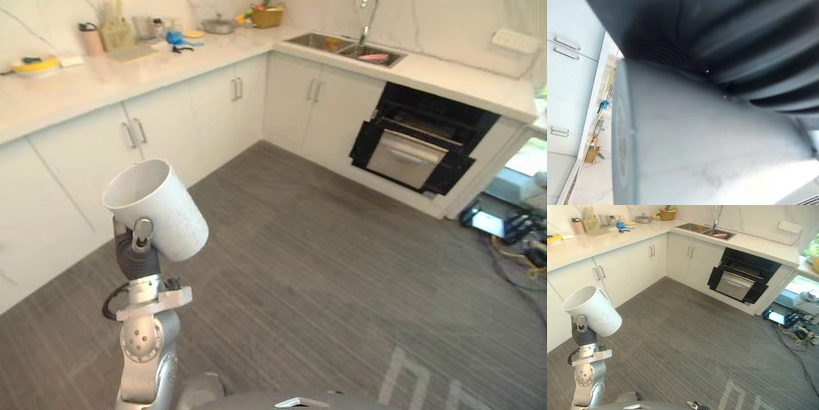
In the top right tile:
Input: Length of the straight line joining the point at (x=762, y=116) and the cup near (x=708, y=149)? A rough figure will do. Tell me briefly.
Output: 4 cm or so.
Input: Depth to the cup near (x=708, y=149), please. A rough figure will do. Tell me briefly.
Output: About 6 cm.
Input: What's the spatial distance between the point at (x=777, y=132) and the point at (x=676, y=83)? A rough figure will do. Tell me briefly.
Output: 7 cm
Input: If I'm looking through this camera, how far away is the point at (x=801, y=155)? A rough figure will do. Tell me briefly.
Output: Close to 8 cm.
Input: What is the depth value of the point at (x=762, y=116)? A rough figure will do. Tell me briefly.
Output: Estimated at 8 cm.
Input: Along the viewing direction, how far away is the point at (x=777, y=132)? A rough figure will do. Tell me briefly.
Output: The point at (x=777, y=132) sits about 8 cm away.
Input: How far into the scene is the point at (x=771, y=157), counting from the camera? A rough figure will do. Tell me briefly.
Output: Close to 7 cm.
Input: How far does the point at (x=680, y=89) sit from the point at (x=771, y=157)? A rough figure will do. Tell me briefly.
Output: approx 6 cm
